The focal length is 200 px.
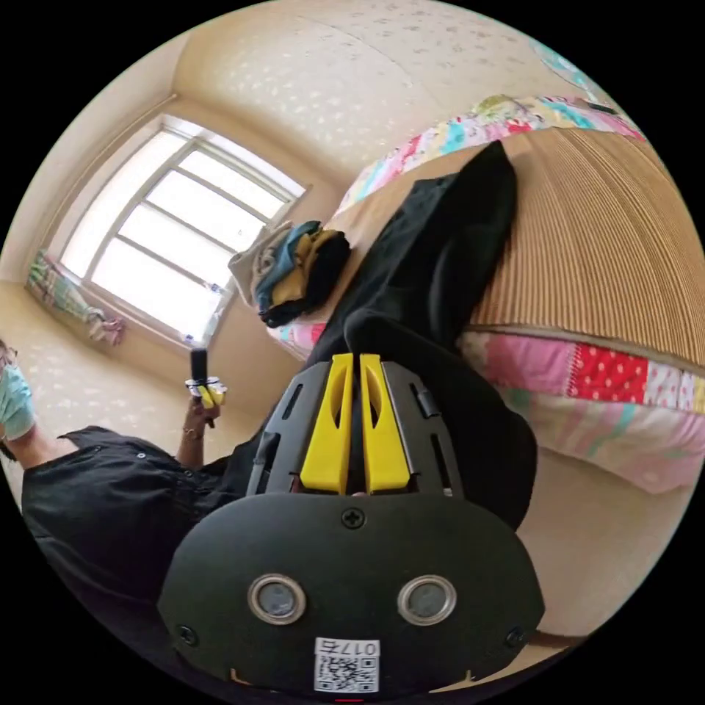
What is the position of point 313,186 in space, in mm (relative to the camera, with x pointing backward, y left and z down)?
(-1493, 348, -1604)

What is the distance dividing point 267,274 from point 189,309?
124.1 centimetres

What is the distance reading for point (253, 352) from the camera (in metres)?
1.53

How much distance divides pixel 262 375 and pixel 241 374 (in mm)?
170

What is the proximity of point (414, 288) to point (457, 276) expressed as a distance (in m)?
0.07

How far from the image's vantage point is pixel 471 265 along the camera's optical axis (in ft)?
0.89

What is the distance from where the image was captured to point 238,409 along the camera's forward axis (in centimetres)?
152.3

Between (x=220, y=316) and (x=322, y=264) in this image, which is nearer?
(x=322, y=264)

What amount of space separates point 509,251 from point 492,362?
18.8cm

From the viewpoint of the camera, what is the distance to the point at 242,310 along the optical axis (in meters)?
1.46

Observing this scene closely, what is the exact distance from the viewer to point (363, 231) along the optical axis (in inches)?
27.69

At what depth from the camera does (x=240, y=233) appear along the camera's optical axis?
1.45 metres

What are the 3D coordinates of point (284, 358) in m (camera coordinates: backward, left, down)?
(-1.648, 0.554, -0.009)

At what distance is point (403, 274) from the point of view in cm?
31.9

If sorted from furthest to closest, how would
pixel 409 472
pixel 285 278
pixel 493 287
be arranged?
pixel 285 278 → pixel 493 287 → pixel 409 472

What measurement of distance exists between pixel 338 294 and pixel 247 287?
342 mm

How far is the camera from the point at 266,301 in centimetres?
66.0

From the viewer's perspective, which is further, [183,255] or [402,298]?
[183,255]

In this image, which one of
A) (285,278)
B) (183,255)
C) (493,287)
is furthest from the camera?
(183,255)

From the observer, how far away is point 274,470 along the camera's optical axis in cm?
6.0

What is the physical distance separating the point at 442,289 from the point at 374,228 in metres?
0.53

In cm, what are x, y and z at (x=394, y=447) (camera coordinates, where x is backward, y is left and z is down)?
(-6.8, -1.5, 3.1)

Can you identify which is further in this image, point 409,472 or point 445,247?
point 445,247
